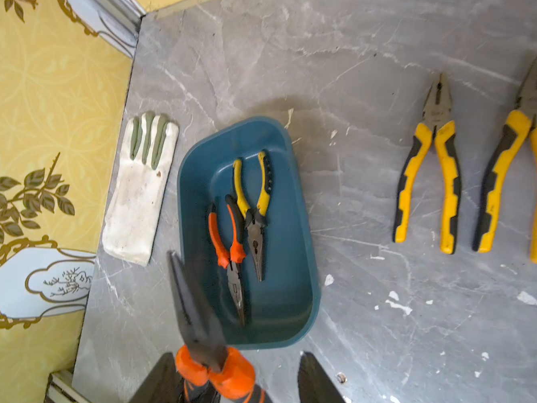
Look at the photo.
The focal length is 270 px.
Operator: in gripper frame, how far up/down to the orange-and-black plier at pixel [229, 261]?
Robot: 13 cm down
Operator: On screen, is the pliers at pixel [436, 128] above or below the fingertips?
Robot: above
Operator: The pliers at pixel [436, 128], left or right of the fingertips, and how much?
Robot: 21 cm to the right
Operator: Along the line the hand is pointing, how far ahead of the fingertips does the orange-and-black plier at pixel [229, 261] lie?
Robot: ~24 cm
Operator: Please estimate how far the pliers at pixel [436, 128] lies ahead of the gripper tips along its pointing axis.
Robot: ~22 cm
